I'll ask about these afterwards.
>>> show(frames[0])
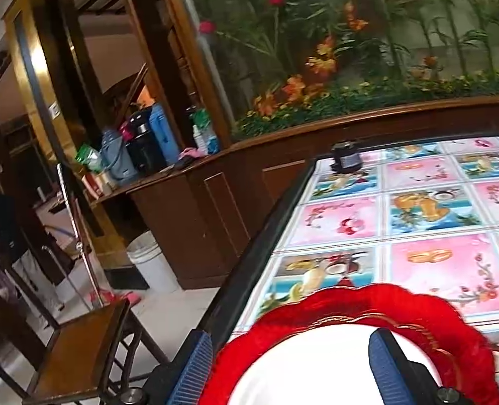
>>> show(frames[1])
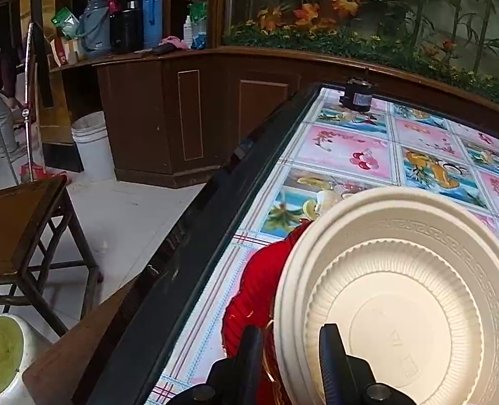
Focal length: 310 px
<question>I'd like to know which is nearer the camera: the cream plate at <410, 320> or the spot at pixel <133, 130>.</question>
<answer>The cream plate at <410, 320>.</answer>
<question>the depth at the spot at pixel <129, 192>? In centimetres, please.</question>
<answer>166 cm.</answer>
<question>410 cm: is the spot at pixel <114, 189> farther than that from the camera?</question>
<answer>No.</answer>
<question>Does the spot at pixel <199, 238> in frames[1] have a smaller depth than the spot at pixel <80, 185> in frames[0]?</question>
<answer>Yes.</answer>
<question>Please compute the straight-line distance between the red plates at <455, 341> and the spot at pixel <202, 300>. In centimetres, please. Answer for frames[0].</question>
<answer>168 cm.</answer>
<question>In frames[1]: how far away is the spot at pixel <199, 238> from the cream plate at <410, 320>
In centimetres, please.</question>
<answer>18 cm.</answer>
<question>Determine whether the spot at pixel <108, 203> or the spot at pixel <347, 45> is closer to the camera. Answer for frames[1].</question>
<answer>The spot at pixel <347, 45>.</answer>
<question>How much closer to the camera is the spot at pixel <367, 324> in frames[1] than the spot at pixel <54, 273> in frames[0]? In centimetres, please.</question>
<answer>279 cm.</answer>
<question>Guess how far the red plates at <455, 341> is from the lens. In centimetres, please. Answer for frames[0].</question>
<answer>16 cm.</answer>
